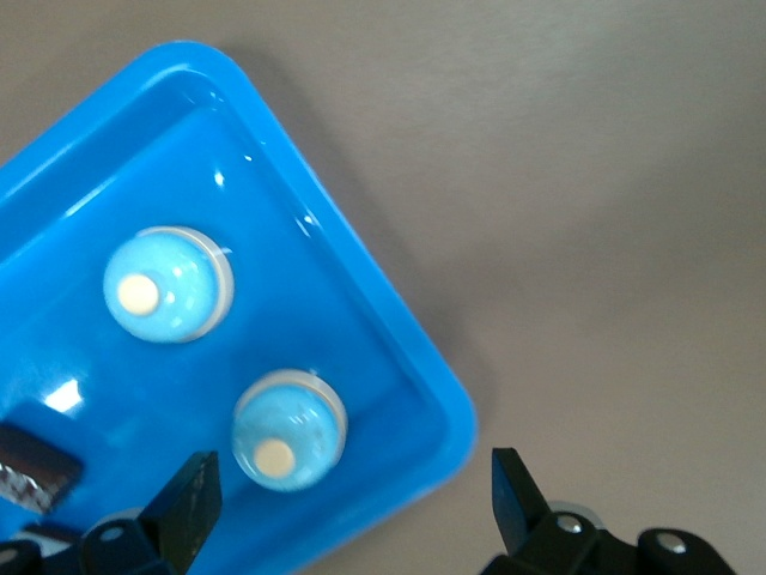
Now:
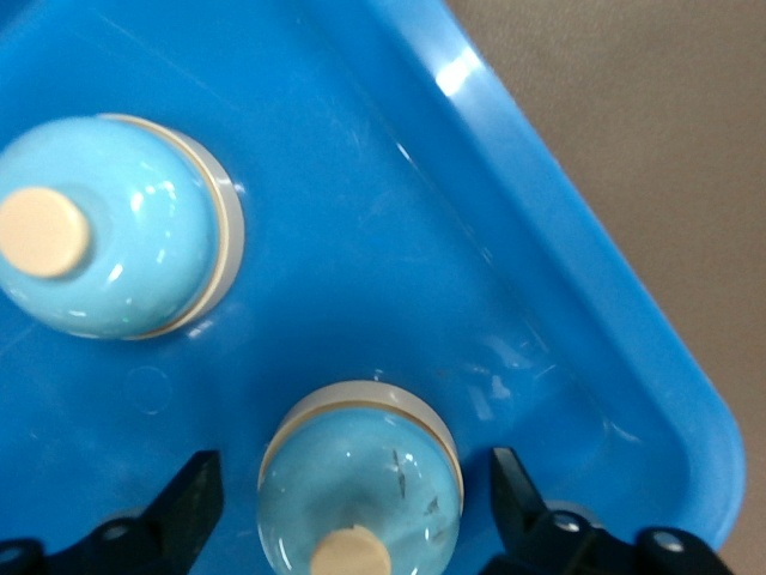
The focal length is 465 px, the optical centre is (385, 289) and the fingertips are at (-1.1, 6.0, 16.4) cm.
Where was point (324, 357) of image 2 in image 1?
[275, 353]
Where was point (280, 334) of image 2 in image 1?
[254, 340]
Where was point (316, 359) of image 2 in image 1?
[271, 355]
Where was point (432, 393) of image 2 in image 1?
[334, 379]
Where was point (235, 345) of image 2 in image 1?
[229, 345]
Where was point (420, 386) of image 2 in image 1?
[326, 374]
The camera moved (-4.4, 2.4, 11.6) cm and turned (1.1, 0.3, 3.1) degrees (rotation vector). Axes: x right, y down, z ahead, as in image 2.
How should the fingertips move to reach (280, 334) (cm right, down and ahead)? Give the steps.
Match in image 1: (254, 340)
Lens distortion: small, but the parallax is too slight for a reliable depth
Estimated depth ~ 14.8 cm
Right of the camera = (x - centre x) * depth / focal length = (280 - 385) * 14.8 / 465 = -3.3 cm
Down from the camera = (y - centre y) * depth / focal length = (334 - 289) * 14.8 / 465 = 1.4 cm
Offset = (right, down, depth) - fingertips = (-3.3, 1.4, 14.8) - (-1.1, 6.0, 16.4) = (-2.2, -4.6, -1.6) cm
If I closed now, would that point be between the fingertips? no
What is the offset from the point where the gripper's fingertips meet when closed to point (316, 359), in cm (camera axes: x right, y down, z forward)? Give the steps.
Match in image 1: (271, 355)
Lens distortion: too large to triangulate
Estimated depth ~ 14.9 cm
Right of the camera = (x - centre x) * depth / focal length = (316 - 385) * 14.9 / 465 = -2.2 cm
Down from the camera = (y - centre y) * depth / focal length = (359 - 289) * 14.9 / 465 = 2.2 cm
Offset = (right, down, depth) - fingertips = (-2.2, 2.2, 14.9) - (-1.1, 6.0, 16.4) = (-1.1, -3.8, -1.5) cm
If I closed now, would that point be between the fingertips? no
